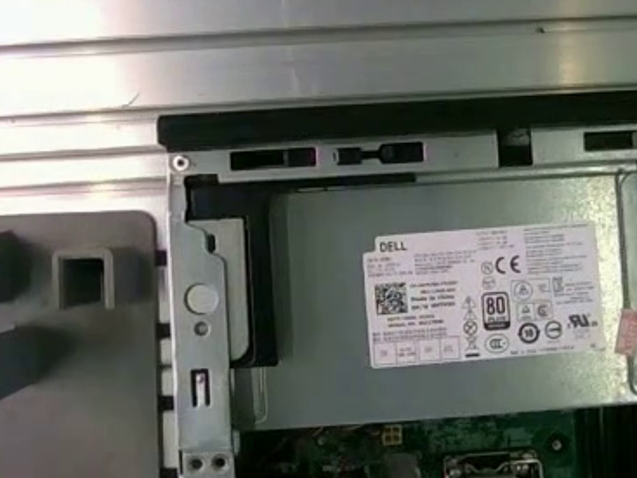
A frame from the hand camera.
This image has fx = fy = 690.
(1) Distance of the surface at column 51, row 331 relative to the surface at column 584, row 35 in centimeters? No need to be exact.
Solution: 34 centimeters
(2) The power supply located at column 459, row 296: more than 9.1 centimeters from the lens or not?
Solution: yes
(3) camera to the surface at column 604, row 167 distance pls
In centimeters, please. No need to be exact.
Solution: 22 centimeters
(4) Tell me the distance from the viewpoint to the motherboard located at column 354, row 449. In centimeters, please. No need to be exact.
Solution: 36 centimeters
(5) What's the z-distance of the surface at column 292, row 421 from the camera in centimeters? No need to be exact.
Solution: 22 centimeters
